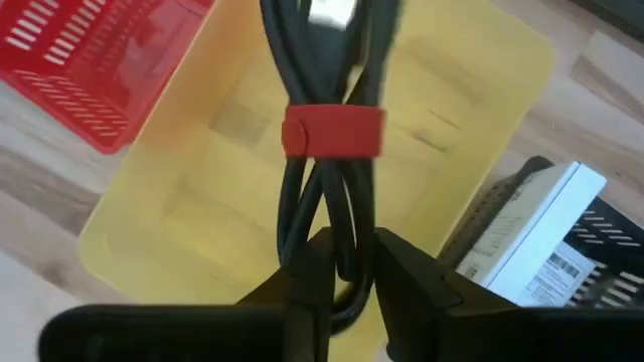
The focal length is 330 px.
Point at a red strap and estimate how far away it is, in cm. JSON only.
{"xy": [327, 130], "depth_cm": 7.8}
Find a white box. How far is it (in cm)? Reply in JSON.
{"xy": [519, 240], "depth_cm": 15.3}
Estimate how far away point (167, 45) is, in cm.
25.2
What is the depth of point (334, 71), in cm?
8.1
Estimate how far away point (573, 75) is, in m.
0.25
